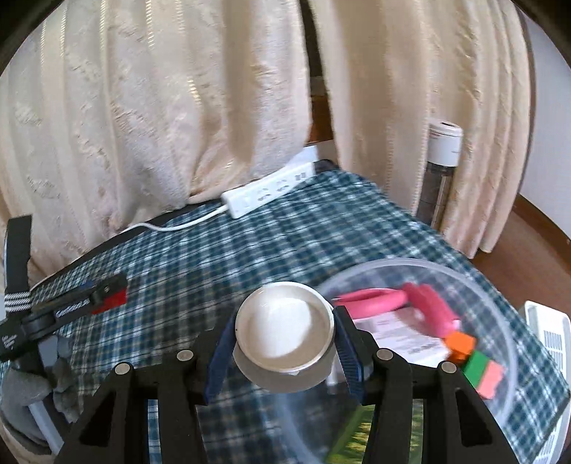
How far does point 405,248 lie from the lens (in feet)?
0.88

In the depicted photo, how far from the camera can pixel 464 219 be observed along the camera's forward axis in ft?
2.80

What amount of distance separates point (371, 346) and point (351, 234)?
0.25m

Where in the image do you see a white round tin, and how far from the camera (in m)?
[284,334], 0.104 m

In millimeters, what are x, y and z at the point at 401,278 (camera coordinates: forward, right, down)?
(230, 133, 51)

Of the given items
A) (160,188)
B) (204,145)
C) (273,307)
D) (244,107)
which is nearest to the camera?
(273,307)

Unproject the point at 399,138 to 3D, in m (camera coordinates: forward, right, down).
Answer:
(0.406, 0.237, -0.204)

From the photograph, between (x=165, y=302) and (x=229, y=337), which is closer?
(x=229, y=337)

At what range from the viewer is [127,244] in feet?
1.33

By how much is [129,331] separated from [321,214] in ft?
1.11

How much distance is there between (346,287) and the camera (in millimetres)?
212

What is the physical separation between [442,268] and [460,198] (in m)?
0.65

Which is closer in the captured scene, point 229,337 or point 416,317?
point 229,337

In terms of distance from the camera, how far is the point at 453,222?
0.70 m

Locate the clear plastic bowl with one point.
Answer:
(481, 324)

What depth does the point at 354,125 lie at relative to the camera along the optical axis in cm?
46.9

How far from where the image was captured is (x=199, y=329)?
22.6 cm

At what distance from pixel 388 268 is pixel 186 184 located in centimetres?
36.9

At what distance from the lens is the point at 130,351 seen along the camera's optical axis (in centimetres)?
20.5
